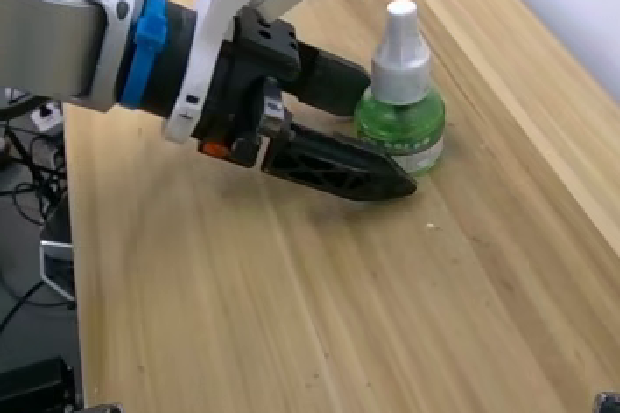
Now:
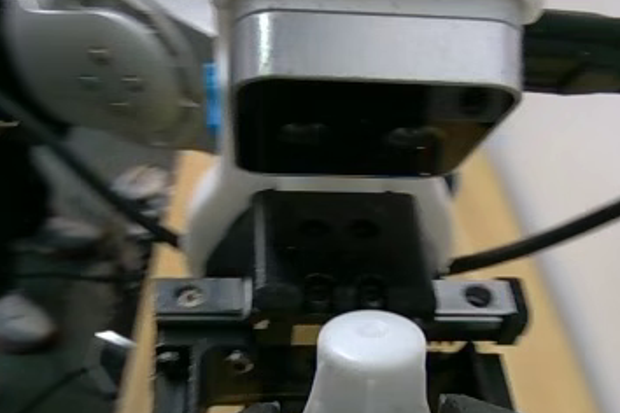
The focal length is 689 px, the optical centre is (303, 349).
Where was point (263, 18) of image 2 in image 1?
moved
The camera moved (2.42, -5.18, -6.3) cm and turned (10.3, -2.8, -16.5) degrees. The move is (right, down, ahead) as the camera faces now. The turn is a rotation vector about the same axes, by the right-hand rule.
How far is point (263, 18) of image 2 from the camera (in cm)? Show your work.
Same point in image 1: it moved, so can't triangulate
Depth by eye ≈ 9.0 cm
